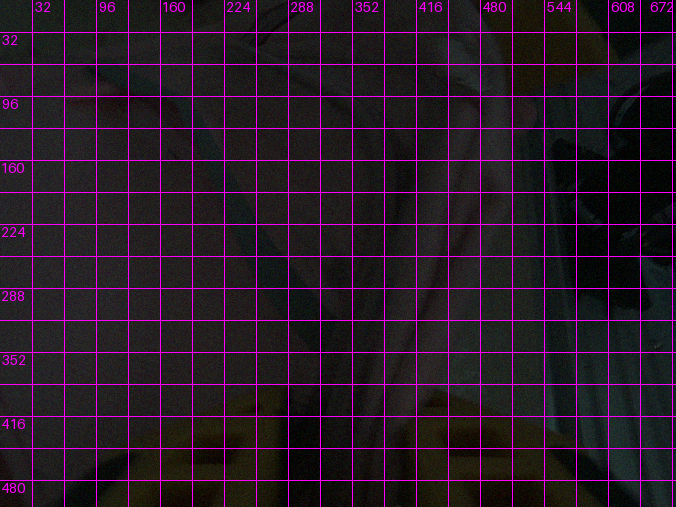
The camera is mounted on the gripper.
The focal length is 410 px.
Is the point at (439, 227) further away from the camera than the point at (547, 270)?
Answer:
No.
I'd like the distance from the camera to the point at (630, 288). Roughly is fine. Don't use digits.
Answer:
Thirty-five centimetres.
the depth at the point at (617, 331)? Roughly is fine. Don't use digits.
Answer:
Thirty-three centimetres.
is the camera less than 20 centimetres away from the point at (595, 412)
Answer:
No.
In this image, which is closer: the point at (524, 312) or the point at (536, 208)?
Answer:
The point at (524, 312).
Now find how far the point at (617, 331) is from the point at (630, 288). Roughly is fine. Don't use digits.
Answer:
Five centimetres.
